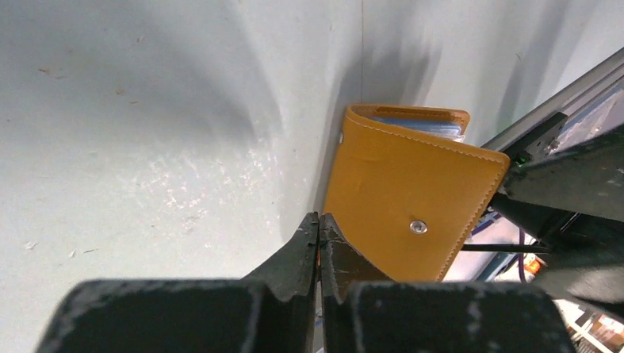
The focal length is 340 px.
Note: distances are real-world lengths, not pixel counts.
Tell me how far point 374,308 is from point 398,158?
136 mm

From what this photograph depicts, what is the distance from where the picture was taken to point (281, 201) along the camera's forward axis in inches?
7.02

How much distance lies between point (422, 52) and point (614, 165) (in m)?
0.099

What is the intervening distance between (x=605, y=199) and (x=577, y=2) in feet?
0.594

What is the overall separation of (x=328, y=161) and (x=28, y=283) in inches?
5.21

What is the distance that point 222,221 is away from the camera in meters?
0.162

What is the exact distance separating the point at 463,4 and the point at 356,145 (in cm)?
9.3

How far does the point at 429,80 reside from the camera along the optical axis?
0.634 ft

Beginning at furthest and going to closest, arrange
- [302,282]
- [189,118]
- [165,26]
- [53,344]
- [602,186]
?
[602,186]
[189,118]
[165,26]
[302,282]
[53,344]

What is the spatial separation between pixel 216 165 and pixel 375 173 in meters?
0.076

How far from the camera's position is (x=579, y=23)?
10.55 inches

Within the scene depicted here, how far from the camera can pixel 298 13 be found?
123 millimetres

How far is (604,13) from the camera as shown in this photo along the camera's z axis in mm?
285

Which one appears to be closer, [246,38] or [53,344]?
[53,344]

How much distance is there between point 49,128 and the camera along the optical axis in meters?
0.099

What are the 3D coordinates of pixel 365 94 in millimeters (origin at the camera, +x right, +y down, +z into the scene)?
(27, -41, 169)

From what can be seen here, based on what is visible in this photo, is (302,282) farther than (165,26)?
No

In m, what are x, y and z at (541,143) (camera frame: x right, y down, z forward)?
(0.242, -0.034, 0.349)

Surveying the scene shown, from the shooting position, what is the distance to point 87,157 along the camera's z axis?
0.110 metres

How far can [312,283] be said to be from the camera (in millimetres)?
79

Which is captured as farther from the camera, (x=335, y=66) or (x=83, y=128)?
(x=335, y=66)

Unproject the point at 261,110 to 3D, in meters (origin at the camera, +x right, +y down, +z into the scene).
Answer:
(-0.020, -0.027, 0.138)

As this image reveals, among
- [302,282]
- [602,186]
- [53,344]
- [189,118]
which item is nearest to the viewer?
[53,344]
